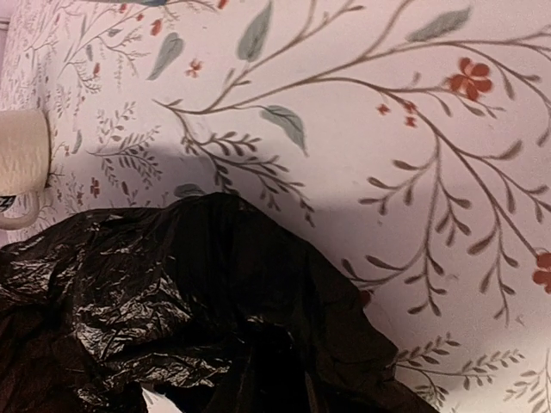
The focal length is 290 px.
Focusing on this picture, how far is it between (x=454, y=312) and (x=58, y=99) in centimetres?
34.8

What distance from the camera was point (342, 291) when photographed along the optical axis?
0.339 feet

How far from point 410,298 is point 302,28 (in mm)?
116

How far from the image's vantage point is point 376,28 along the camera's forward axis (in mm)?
91

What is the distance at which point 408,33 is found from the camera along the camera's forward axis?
0.086 meters

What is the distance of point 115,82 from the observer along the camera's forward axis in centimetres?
17.0

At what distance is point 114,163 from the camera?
0.180 m

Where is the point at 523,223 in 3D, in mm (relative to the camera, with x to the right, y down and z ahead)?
(86, 6, 77)

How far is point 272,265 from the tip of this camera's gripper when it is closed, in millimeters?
33

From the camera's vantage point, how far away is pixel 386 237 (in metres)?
0.103

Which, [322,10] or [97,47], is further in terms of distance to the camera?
[97,47]

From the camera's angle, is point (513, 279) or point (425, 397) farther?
point (425, 397)

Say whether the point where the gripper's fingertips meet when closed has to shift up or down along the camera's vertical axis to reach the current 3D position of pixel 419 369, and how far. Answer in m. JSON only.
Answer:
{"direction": "down", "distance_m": 0.018}

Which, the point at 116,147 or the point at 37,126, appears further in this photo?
the point at 37,126

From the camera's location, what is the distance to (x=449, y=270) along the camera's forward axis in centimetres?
9.3

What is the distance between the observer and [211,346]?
91 mm

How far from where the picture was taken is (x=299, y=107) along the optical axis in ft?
0.366

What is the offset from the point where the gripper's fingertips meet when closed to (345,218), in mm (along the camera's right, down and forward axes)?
(25, -47, 17)

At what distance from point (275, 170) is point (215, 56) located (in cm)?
6.4

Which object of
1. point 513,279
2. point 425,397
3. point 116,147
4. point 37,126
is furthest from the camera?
point 37,126

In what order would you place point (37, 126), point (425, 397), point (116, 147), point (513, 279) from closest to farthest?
point (513, 279) → point (425, 397) → point (116, 147) → point (37, 126)

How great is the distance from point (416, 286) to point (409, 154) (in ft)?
0.162

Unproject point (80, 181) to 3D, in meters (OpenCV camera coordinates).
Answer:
(-0.169, -0.021, 0.213)

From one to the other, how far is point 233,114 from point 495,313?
0.138 m

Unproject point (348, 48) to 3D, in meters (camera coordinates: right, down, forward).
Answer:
(0.027, -0.059, 0.098)

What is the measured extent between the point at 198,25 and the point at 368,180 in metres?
0.115

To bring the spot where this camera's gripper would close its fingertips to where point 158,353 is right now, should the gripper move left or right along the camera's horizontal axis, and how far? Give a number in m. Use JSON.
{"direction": "left", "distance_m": 0.043}
